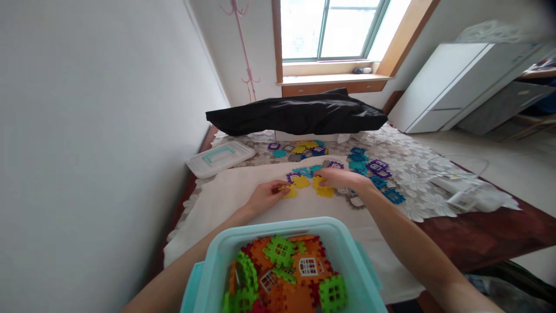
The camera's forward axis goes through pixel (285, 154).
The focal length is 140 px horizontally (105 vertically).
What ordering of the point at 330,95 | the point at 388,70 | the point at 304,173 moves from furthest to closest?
the point at 388,70, the point at 330,95, the point at 304,173

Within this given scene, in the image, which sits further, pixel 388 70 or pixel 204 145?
pixel 388 70

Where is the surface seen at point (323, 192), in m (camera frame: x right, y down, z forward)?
(0.121, 0.160, 0.434)

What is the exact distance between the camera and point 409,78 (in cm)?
179.5

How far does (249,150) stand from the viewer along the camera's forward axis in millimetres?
585

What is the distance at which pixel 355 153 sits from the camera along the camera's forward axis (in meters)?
0.59

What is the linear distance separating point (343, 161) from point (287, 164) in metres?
0.22

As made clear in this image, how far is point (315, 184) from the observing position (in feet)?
1.42

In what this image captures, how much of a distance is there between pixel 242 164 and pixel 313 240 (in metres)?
0.38

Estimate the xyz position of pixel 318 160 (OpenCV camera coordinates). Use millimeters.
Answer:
(130, 32, 536)

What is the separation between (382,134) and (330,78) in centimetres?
160.6

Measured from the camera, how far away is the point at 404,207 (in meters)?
0.40

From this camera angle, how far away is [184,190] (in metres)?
0.46

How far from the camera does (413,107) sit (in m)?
1.89

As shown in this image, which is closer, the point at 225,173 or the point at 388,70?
the point at 225,173

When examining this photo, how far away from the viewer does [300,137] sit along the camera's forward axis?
26.14 inches

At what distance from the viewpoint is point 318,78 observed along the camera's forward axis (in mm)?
1793

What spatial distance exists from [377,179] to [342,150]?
0.678ft

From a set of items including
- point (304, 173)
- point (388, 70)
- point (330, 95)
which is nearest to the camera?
point (304, 173)

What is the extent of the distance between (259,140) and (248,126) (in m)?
0.13

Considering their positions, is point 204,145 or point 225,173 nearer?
point 225,173

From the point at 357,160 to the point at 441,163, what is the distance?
338mm

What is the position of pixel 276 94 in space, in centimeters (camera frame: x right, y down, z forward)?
(-10.0, -96.2, 168.5)
